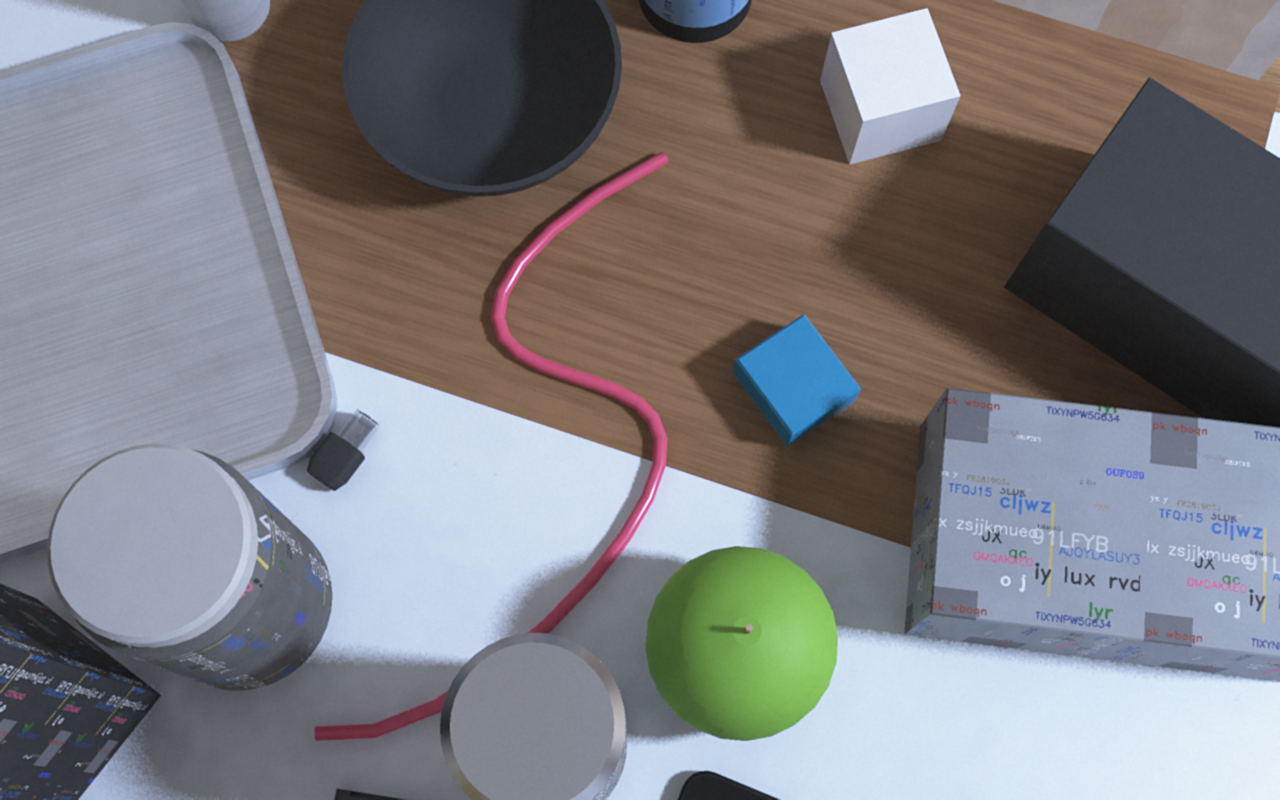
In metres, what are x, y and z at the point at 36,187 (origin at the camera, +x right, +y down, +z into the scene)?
(-0.284, -0.100, 0.731)

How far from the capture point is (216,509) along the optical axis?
544mm

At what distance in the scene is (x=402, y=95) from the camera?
73.8 centimetres

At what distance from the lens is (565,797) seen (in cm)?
54.1

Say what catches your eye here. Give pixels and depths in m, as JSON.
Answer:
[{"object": "jar", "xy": [188, 568], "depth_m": 0.539}, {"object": "bowl", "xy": [481, 87], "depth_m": 0.745}]

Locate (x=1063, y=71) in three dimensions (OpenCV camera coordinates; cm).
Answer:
(20.6, -15.9, 75.3)

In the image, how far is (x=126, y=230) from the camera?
0.725m

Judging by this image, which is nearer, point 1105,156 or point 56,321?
point 1105,156

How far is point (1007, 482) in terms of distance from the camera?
633 millimetres

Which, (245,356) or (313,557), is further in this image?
(245,356)

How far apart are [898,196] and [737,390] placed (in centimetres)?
12.3

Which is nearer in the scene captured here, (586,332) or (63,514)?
(63,514)

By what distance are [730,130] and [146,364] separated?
0.293 m

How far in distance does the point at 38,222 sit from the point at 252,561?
26.8cm

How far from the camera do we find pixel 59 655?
0.567 meters

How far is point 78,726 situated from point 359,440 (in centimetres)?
16.8

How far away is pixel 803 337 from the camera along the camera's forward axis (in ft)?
2.272

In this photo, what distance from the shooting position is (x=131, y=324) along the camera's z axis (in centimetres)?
71.2
